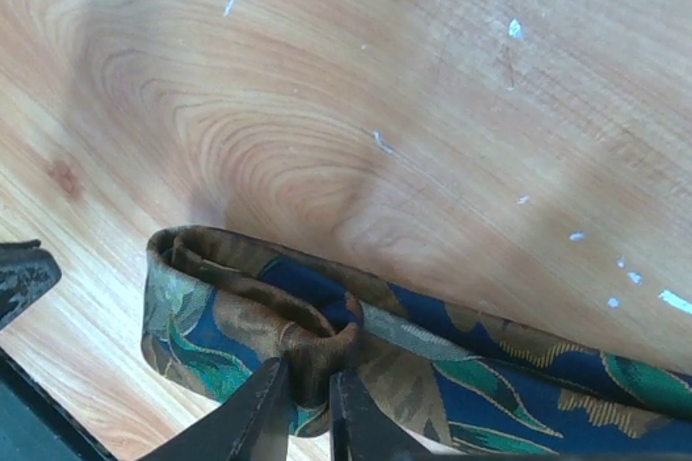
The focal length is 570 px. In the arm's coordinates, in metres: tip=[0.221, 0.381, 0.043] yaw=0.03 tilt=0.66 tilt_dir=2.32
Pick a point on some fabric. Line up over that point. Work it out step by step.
Fabric: pixel (489, 385)
Going straight down, the gripper lands at: (308, 372)
Error right in the image ≈ 0.045 m
Error up in the image ≈ 0.002 m
Image right, in the arm's axes = (cos(yaw), sin(yaw)) = (cos(0.03), sin(0.03)) = (1.000, 0.030)
Image up, in the arm's axes = (-sin(yaw), cos(yaw)) = (-0.030, 1.000)
Move = error right × image right + error up × image up = 0.045 × (1.000, 0.030) + 0.002 × (-0.030, 1.000) = (0.045, 0.003) m
New position = tip + move = (0.221, 0.381) + (0.045, 0.003) = (0.266, 0.384) m
Length of the move = √(0.045² + 0.003²) = 0.045 m
Lined up before moving (within 0.02 m)? 0.045 ≥ 0.02, so no
